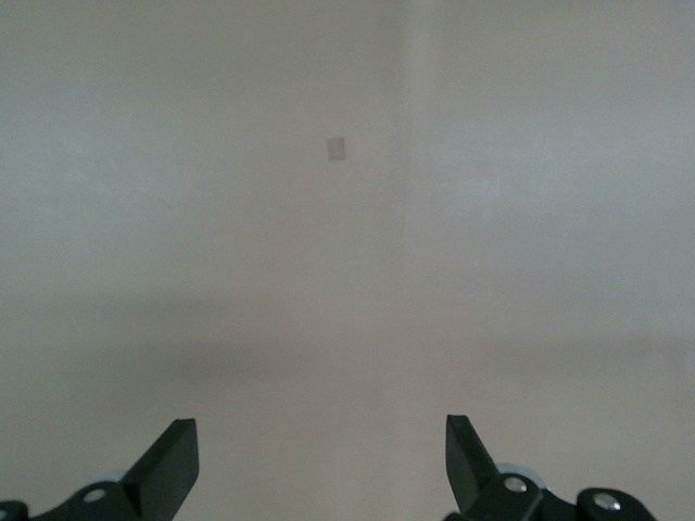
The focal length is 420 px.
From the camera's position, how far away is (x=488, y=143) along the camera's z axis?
1.861 feet

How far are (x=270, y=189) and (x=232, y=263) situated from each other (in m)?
0.112

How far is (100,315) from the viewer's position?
0.572m

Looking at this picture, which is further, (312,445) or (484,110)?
(312,445)

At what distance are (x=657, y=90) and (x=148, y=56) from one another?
68.2 centimetres

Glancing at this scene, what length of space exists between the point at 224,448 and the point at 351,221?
369mm

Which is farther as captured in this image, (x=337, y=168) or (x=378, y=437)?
(x=378, y=437)

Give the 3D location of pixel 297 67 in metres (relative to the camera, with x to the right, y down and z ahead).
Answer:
(-0.071, -0.259, 0.549)

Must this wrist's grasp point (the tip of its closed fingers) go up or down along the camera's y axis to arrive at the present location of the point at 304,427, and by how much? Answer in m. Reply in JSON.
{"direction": "down", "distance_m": 0.168}

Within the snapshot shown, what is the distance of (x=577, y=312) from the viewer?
595mm

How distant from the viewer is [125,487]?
0.109m

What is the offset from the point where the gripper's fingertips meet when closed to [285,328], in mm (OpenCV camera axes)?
(-81, 25, 418)

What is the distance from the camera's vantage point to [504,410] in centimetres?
60.6

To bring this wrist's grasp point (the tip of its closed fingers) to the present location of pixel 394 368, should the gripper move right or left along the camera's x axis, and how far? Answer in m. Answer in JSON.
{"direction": "right", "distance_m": 0.072}

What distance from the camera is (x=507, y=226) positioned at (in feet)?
1.901

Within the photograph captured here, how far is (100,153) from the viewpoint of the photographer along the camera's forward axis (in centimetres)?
55.1

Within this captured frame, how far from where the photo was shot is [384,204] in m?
0.570

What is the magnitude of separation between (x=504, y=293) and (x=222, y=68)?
486 millimetres

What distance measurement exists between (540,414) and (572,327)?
135mm

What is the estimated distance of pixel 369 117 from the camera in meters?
0.558

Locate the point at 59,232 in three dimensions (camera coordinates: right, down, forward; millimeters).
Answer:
(-391, -44, 560)

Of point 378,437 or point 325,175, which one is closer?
point 325,175

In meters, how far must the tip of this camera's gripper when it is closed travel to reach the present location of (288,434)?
0.476

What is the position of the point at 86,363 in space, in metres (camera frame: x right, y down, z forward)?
(-0.366, 0.136, 0.578)

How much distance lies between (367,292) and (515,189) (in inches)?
9.72
